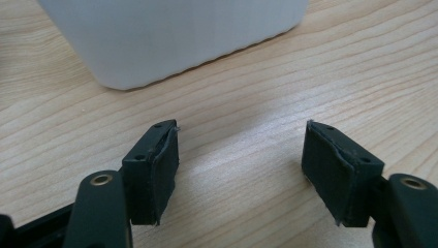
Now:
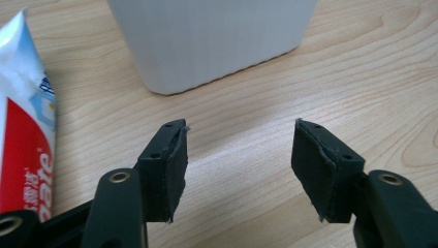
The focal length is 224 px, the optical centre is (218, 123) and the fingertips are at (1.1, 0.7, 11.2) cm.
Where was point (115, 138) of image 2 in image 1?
[48, 152]
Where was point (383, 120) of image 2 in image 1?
[416, 119]
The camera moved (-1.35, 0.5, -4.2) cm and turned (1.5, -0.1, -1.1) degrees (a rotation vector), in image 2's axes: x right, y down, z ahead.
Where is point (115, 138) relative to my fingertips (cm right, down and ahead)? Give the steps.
Match in image 1: (48, 152)
Lens distortion: small
With the camera's turn undone = (48, 152) rotated by (-1.5, 0.1, 1.1) degrees = (47, 155)
Shift in x = 47 - 115 = -68 px
Pixels from centre = 47 - 218 = -171 px
Depth = (focal length · move right - pixels from centre · move ahead) / shift = (224 · (-1.35) - (-171) · (-4.2)) / (-68) = (-302.4 - 718.2) / (-68) = -1020.6 / (-68) = 15.0 cm
Right of the camera = (x - centre x) · depth / focal length = (115 - 218) · 15.0 / 224 = -6.9 cm
Down from the camera = (y - centre y) · depth / focal length = (138 - 123) · 15.0 / 224 = 1.0 cm
Offset = (right, down, depth) - fingertips = (-6.9, 1.0, 15.0) - (1.1, 0.7, 11.2) = (-8.0, 0.3, 3.8) cm
Between the fingers? no
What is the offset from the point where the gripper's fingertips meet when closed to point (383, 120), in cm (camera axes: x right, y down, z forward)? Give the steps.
Match in image 1: (416, 119)
Lens distortion: small
With the camera's turn undone = (416, 119) rotated by (-1.5, 0.1, 1.1) degrees = (417, 129)
Shift in x = 417 - 383 = 34 px
Pixels from centre = 417 - 218 = 199 px
Depth = (focal length · move right - pixels from centre · move ahead) / shift = (224 · (-1.35) - 199 · (-4.2)) / 34 = (-302.4 - (-835.8)) / 34 = 533.4 / 34 = 15.7 cm
Right of the camera = (x - centre x) · depth / focal length = (383 - 218) · 15.7 / 224 = 11.6 cm
Down from the camera = (y - centre y) · depth / focal length = (120 - 123) · 15.7 / 224 = -0.2 cm
Offset = (right, down, depth) - fingertips = (11.6, -0.2, 15.7) - (1.1, 0.7, 11.2) = (10.5, -0.9, 4.5) cm
Between the fingers? no
